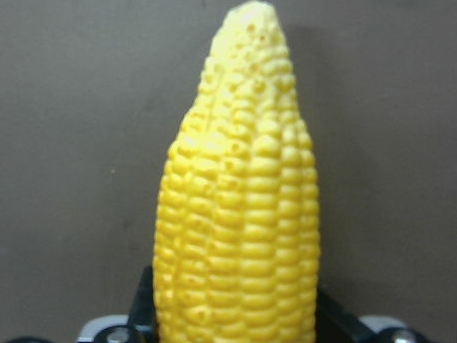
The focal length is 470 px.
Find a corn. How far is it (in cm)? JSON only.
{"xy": [238, 238], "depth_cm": 10.4}
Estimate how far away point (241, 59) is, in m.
0.111
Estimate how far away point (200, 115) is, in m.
0.113
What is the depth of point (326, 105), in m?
0.136
